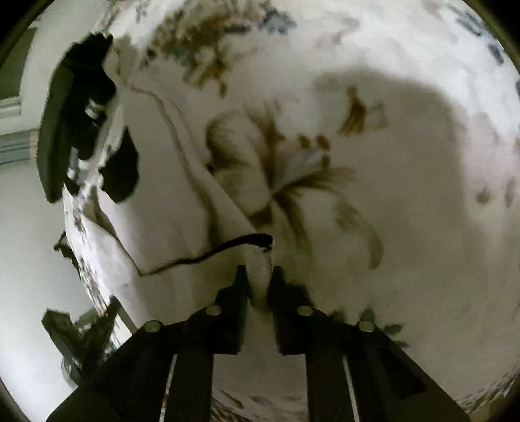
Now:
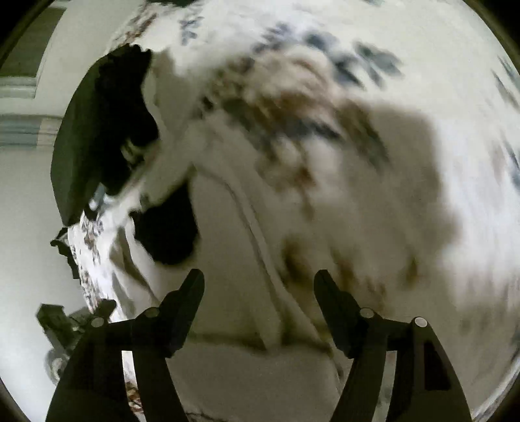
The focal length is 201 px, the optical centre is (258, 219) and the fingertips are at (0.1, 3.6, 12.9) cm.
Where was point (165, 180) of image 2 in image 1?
[121, 124]
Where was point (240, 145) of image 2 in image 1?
[171, 69]
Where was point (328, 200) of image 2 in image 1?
[239, 73]
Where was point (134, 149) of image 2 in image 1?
[96, 106]
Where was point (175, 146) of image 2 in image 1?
[128, 94]
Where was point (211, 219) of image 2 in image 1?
[145, 132]
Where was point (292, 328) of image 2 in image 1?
[219, 220]
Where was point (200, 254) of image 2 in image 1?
[142, 172]
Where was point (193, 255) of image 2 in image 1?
[137, 176]
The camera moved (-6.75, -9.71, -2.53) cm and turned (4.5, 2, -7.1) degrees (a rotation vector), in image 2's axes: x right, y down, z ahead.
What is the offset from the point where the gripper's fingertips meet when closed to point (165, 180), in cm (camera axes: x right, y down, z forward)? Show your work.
In image 1: (121, 124)
Lens distortion: too large to triangulate
Depth ~ 25.2 cm
Right of the camera ~ -12.9 cm
Down from the camera ~ -5.4 cm
From the fingertips = (right, down, depth) - fingertips = (-12.9, -5.4, 25.2) - (0.1, 3.6, 12.9) = (-13.0, -9.0, 12.3) cm
Between the fingers? no
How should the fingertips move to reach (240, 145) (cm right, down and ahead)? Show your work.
In image 1: (171, 69)
Lens distortion: too large to triangulate
Depth ~ 20.8 cm
Right of the camera ~ -2.0 cm
Down from the camera ~ -8.1 cm
From the fingertips = (right, down, depth) - fingertips = (-2.0, -8.1, 20.8) - (0.1, 3.6, 12.9) = (-2.1, -11.7, 7.9) cm
Between the fingers? no
